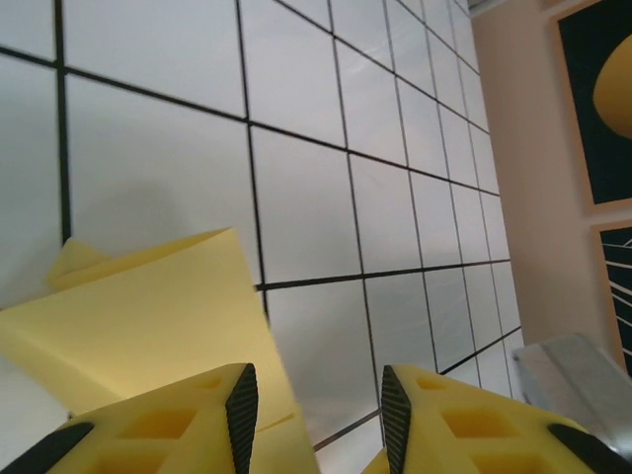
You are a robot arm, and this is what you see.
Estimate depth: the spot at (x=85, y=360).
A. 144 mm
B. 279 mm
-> A. 144 mm
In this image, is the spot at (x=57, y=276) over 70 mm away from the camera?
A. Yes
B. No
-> A. Yes
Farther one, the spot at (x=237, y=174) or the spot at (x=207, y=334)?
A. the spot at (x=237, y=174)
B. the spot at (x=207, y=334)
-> A. the spot at (x=237, y=174)
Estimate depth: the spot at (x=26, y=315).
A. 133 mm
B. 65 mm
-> A. 133 mm
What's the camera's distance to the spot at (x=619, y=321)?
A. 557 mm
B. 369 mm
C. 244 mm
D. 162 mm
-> A. 557 mm
